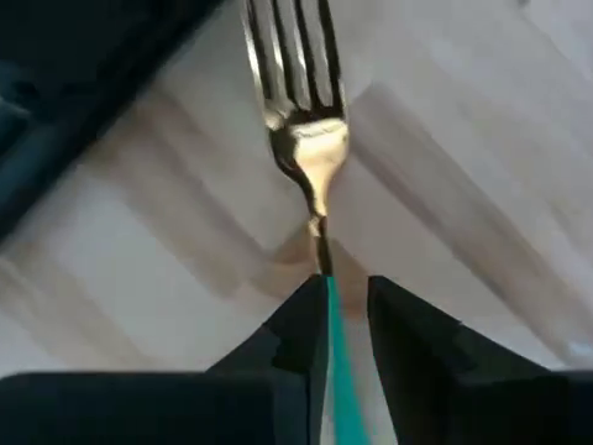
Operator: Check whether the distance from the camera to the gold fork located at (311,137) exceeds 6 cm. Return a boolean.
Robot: True
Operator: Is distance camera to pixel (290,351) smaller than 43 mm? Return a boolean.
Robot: False
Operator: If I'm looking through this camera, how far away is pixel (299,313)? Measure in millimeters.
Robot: The camera sees pixel (299,313) at a depth of 78 mm.
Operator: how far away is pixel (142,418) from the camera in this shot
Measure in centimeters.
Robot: The z-distance from the camera to pixel (142,418) is 3.4 cm.
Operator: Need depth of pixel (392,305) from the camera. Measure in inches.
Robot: The z-distance from the camera to pixel (392,305) is 3.2 in.
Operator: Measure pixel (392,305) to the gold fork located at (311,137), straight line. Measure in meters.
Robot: The distance of pixel (392,305) from the gold fork located at (311,137) is about 0.059 m.
